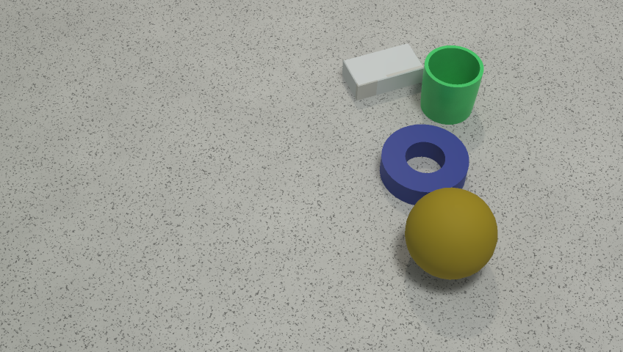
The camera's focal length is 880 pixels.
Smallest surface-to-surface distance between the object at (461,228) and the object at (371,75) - 13.9 centimetres
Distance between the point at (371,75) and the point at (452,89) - 7.9 centimetres
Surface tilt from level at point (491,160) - 0 deg
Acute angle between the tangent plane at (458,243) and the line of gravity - 41 deg
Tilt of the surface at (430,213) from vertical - 54 deg
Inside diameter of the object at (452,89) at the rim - 4.2 centimetres
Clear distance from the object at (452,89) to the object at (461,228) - 10.0 centimetres
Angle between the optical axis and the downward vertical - 38 deg
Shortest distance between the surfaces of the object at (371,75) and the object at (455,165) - 5.6 centimetres
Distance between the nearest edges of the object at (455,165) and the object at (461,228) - 1.8 centimetres
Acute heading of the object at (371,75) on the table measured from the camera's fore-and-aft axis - 68 deg
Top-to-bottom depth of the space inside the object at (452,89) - 4.1 centimetres
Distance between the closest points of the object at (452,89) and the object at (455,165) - 2.0 centimetres
